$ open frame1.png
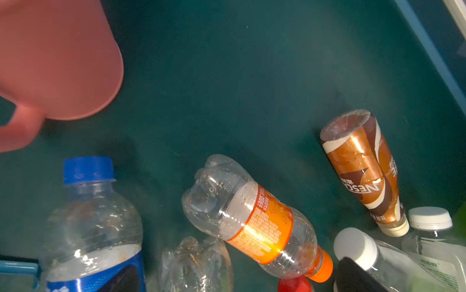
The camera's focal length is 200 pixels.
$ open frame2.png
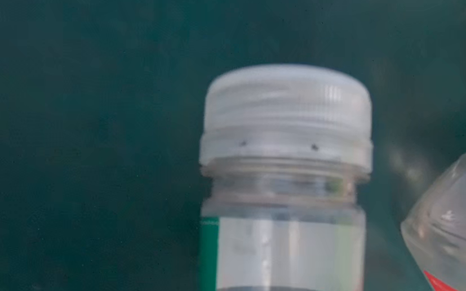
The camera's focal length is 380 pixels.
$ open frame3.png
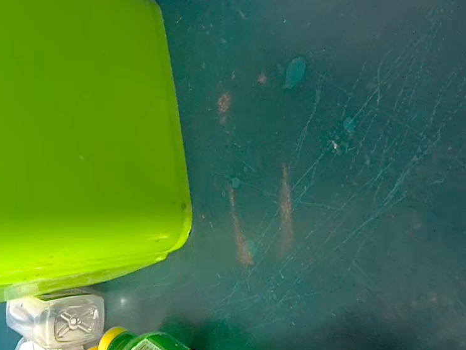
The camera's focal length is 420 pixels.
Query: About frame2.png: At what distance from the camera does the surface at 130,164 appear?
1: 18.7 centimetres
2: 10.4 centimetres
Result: 2
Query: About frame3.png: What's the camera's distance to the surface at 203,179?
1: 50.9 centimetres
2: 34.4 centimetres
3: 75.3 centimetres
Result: 2
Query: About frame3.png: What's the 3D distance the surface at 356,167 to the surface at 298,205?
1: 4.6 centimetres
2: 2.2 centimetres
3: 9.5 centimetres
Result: 1
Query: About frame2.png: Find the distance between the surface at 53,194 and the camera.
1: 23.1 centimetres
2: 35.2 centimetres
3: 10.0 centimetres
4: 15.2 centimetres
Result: 3
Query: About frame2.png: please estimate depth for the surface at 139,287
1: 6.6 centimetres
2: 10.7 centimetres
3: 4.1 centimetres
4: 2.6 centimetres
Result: 2
